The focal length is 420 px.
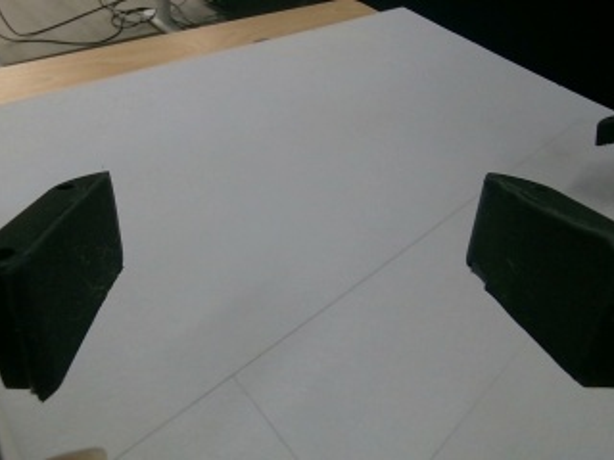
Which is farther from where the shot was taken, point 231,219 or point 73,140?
point 73,140

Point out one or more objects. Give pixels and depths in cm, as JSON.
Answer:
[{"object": "wooden strip", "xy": [102, 62], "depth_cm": 43.1}]

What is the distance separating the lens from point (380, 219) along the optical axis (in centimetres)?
31.8

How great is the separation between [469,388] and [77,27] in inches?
85.79

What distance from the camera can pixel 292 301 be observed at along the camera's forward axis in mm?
252

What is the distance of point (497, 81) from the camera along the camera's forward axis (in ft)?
1.74

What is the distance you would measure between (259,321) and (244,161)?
0.14 m

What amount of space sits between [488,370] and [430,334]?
0.04 meters

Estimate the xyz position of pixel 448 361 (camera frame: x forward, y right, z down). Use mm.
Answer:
(249, 81, 76)

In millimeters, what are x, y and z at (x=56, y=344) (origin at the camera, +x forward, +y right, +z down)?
(69, -44, 20)

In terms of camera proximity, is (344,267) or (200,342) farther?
(344,267)

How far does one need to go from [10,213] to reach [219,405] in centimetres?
18.4

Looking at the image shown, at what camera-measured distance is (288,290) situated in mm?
257

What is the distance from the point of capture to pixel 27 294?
2.44 inches

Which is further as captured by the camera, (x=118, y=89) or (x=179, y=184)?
(x=118, y=89)

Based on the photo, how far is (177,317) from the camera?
0.751 ft

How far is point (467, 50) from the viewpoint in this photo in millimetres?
583

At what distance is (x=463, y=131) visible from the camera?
0.43 m
